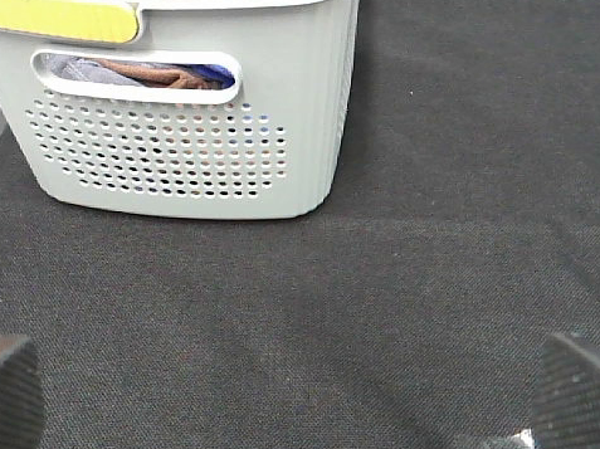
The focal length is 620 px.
Which one is deeper in the image, the spot at x=223, y=25 or the basket seen at x=194, y=145?
=> The basket seen at x=194, y=145.
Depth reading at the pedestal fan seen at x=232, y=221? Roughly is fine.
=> Pedestal fan not visible.
How far into the scene is the yellow handle, counting from the camera? Roughly is fine.
=> Approx. 326mm.
